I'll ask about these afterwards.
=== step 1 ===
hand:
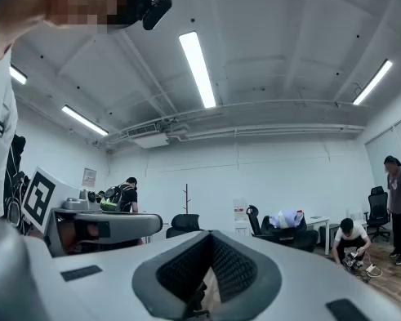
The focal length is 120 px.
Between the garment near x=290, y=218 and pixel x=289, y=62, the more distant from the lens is pixel x=289, y=62.
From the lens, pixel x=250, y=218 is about 1.68 m away.
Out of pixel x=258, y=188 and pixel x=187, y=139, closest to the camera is pixel x=258, y=188.
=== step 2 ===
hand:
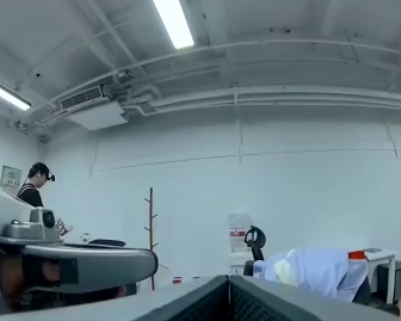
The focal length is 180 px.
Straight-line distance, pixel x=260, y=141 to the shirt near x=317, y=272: 2.29 m.
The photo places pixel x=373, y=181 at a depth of 1.75 m.
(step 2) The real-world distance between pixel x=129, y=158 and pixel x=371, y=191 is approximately 3.57 m.
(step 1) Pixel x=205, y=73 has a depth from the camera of 1.36 m.
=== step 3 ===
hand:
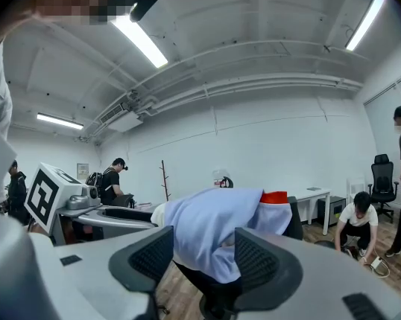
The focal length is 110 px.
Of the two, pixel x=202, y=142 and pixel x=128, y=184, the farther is pixel x=128, y=184.
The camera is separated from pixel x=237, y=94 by 2.16 m.
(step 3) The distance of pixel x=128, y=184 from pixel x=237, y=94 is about 3.48 m.
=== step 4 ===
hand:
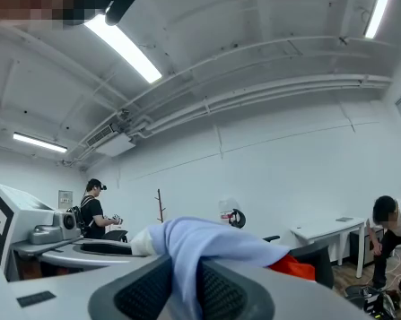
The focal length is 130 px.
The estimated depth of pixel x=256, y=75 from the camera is 2.37 m.
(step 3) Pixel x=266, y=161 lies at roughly 1.86 m from the camera.
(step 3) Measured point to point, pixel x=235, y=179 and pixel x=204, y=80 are 2.23 m apart.
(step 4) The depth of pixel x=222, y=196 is 2.07 m.
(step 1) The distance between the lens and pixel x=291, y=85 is 2.20 m.
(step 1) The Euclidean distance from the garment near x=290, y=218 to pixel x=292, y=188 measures 2.26 m.
